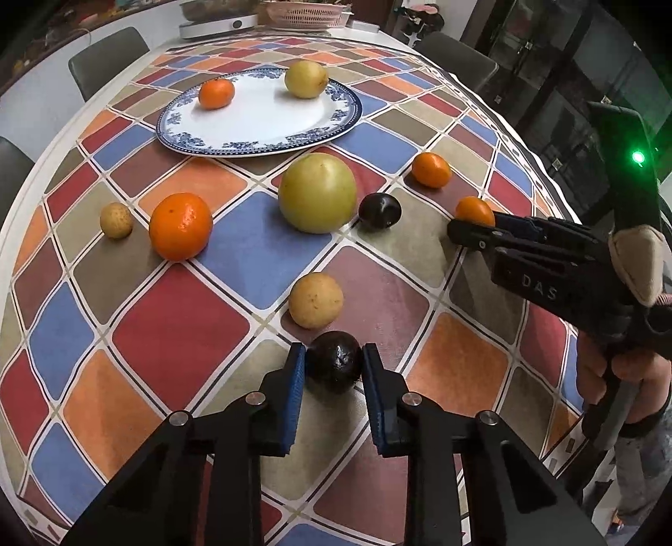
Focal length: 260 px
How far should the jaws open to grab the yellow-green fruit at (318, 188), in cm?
Probably around 4.5 centimeters.
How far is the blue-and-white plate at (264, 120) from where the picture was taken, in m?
Maybe 0.206 meters.
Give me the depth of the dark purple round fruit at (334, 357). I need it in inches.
The camera is 4.2 inches from the dark purple round fruit at (334, 357).
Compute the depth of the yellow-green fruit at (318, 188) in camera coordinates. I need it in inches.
It's roughly 5.2 inches from the lens.
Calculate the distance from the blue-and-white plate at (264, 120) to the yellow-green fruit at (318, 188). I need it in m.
~0.143 meters
